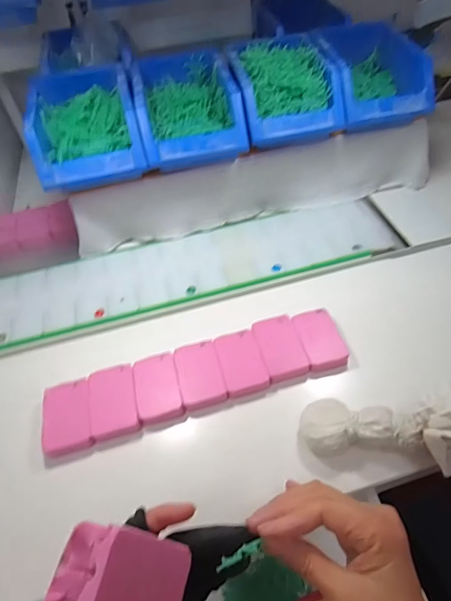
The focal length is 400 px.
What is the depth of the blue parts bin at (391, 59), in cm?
55.2
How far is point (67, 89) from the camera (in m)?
0.466
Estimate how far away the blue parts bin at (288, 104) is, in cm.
54.2
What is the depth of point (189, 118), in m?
0.484
